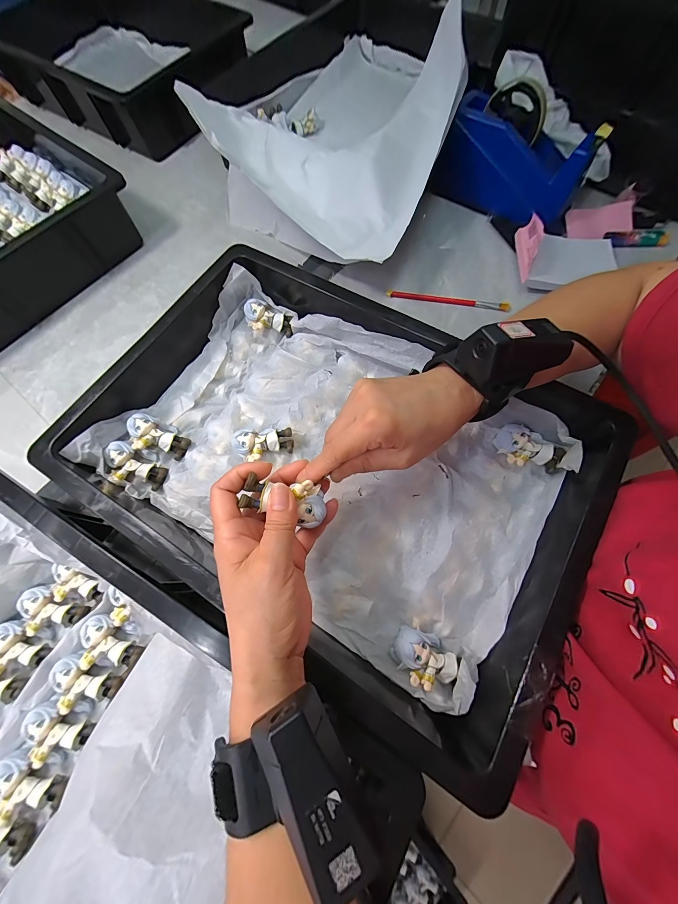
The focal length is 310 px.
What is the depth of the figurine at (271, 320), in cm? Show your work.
Opposite edges: (243, 312), (291, 324)
Actual span ≈ 6.0 cm
Span in the image = sqrt((291 - 243)^2 + (324 - 312)^2) = 49 px
Distance = focal length * actual span / span in the image = 310 * 6.0 / 49 = 38.0 cm
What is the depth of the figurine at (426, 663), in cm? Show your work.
Opposite edges: (399, 630), (454, 681)
Actual span ≈ 6.2 cm
Span in the image = sqrt((454 - 399)^2 + (681 - 630)^2) = 75 px
Distance = focal length * actual span / span in the image = 310 * 6.2 / 75 = 25.6 cm
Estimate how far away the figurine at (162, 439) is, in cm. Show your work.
Opposite edges: (127, 420), (187, 451)
Actual span ≈ 7.1 cm
Span in the image = sqrt((187 - 127)^2 + (451 - 420)^2) = 68 px
Distance = focal length * actual span / span in the image = 310 * 7.1 / 68 = 32.4 cm
